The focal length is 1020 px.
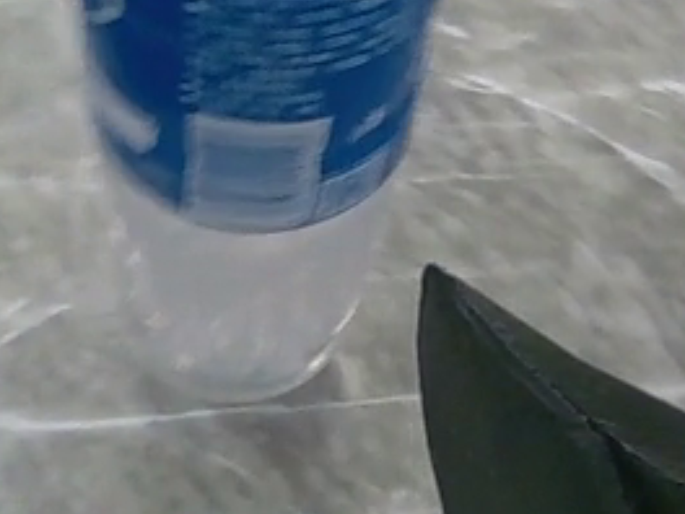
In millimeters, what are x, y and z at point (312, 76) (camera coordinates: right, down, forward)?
(-5, -27, 151)

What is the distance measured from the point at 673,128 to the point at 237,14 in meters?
0.266

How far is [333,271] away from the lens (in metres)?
0.226

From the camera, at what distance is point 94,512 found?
307 mm

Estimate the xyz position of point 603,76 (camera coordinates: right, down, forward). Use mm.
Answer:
(92, -65, 374)

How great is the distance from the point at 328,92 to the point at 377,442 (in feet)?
0.615

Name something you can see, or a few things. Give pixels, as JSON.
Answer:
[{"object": "tilted water bottle", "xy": [263, 45]}]

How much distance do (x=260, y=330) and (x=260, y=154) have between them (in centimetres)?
8.8

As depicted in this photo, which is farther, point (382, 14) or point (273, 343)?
point (273, 343)

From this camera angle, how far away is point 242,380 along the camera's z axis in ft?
0.961

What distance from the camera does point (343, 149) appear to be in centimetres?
17.2

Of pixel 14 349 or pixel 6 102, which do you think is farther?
pixel 6 102

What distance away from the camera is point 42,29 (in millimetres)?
353

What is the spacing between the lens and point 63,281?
32.6 cm

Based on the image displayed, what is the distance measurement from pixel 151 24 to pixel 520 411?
0.077 m

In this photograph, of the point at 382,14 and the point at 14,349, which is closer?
the point at 382,14

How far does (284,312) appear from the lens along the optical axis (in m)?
0.236

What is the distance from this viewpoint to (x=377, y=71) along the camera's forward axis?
0.159 metres
